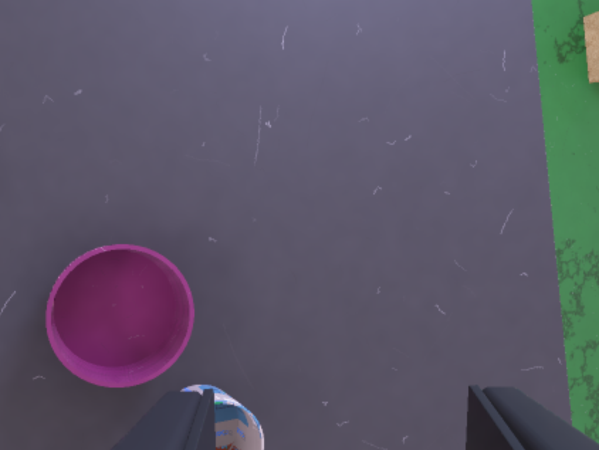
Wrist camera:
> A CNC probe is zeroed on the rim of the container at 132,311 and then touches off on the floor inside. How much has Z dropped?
0.04 m.
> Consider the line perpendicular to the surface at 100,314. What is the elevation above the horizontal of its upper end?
90°.
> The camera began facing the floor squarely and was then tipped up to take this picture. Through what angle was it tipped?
22°.
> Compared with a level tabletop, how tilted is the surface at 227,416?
1°.
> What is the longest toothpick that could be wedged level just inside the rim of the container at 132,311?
0.08 m.
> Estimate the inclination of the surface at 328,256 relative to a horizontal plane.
0°.
